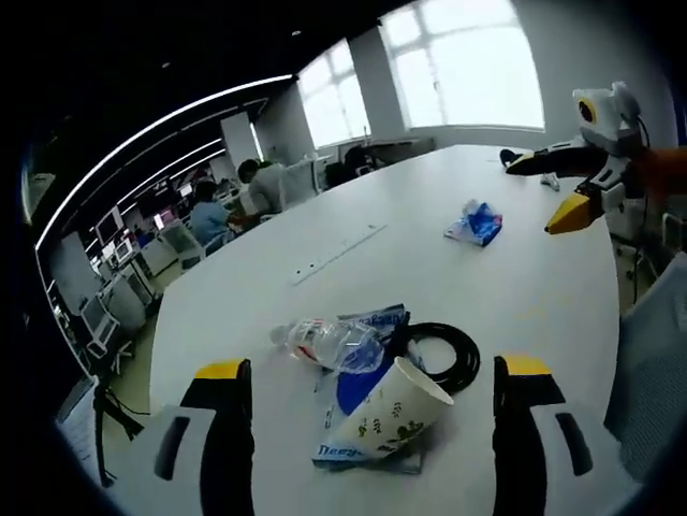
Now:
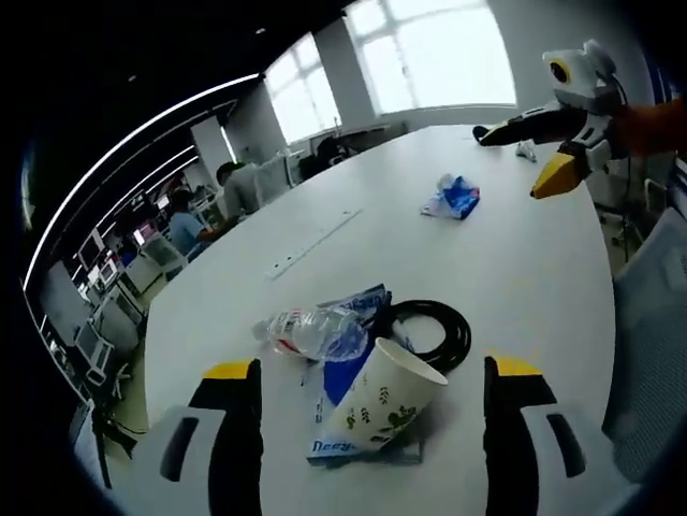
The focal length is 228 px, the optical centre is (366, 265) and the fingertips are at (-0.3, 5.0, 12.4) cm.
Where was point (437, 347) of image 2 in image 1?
[447, 370]
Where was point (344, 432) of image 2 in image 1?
[353, 439]
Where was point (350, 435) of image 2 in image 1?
[359, 443]
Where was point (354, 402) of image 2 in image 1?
[368, 413]
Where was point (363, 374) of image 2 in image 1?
[379, 388]
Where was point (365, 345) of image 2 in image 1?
[381, 360]
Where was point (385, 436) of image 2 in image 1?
[391, 447]
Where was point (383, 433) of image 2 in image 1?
[390, 444]
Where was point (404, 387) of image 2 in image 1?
[415, 404]
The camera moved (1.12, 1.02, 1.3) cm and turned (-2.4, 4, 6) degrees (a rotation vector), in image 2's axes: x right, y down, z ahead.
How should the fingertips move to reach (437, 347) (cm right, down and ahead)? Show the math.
In image 1: (447, 370)
Lens distortion: too large to triangulate
Depth ≈ 22.3 cm
Right of the camera ≈ 7.6 cm
Down from the camera ≈ 8.8 cm
From the fingertips = (right, down, depth) − fingertips = (7.6, 8.8, 22.3) − (-0.3, 5.0, 12.4) = (7.9, 3.8, 9.9) cm
Between the fingers? no
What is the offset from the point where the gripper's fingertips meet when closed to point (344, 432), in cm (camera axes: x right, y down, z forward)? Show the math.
In image 1: (353, 439)
Lens distortion: too large to triangulate
Depth ≈ 14.2 cm
Right of the camera ≈ -1.7 cm
Down from the camera ≈ 13.0 cm
From the fingertips = (right, down, depth) − fingertips = (-1.7, 13.0, 14.2) − (-0.3, 5.0, 12.4) = (-1.4, 8.0, 1.8) cm
Between the fingers? no
